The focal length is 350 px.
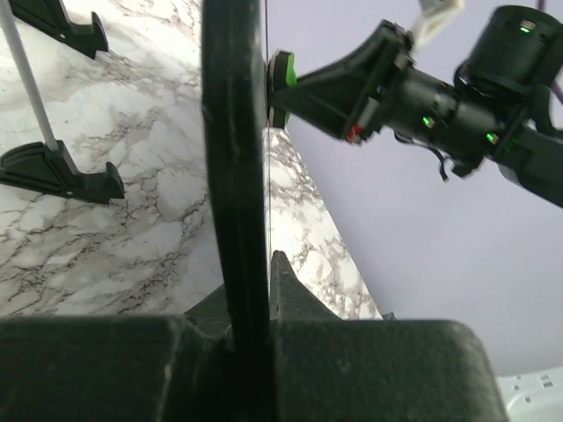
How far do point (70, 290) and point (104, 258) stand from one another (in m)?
0.03

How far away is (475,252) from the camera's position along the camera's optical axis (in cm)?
63.2

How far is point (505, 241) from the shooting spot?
609 mm

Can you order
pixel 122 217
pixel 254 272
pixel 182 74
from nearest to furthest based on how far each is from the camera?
pixel 254 272 < pixel 122 217 < pixel 182 74

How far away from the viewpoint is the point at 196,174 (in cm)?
36.8

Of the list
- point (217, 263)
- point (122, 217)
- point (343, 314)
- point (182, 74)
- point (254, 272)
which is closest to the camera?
point (254, 272)

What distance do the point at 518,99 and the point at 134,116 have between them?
347 mm

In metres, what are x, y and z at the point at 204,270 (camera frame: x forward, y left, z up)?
(0.316, 0.073, -0.050)

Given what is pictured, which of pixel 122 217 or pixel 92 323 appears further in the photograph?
pixel 122 217

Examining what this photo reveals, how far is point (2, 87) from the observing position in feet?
0.74

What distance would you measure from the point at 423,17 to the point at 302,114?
0.13 m

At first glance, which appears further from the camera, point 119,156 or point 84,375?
point 119,156

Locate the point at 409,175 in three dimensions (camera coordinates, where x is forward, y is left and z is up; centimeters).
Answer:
(65.2, -23.8, 7.6)

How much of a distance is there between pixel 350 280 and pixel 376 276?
109 mm

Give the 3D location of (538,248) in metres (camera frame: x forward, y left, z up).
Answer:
(0.591, -0.443, -0.058)

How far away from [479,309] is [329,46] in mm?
581

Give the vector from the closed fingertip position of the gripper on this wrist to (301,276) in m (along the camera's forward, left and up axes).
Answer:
(0.321, -0.030, -0.065)

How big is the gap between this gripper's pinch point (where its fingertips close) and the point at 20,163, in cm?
15.8

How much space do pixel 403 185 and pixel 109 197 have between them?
1.789 ft

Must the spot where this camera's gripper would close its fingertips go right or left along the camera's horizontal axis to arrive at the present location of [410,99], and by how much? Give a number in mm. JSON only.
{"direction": "right", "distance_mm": 117}

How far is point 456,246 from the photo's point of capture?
64.2cm

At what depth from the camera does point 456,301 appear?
66.1 cm

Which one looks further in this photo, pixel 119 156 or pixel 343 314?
pixel 343 314

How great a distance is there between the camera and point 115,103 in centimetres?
31.1

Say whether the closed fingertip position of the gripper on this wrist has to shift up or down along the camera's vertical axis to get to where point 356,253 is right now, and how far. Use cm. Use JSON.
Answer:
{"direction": "down", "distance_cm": 6.1}

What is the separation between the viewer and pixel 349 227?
27.82 inches

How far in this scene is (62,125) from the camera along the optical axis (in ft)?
0.83
